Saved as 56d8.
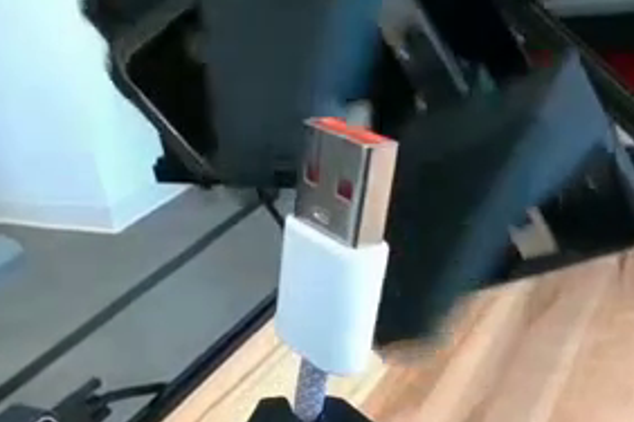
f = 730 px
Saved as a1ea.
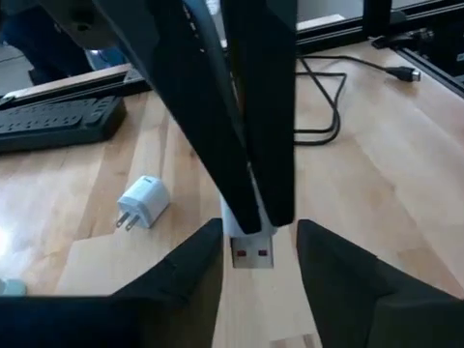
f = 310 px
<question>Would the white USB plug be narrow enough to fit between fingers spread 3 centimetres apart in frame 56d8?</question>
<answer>yep</answer>
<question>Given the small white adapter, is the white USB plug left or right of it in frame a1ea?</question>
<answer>right</answer>
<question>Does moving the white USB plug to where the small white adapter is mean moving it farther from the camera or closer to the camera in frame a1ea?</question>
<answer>farther</answer>
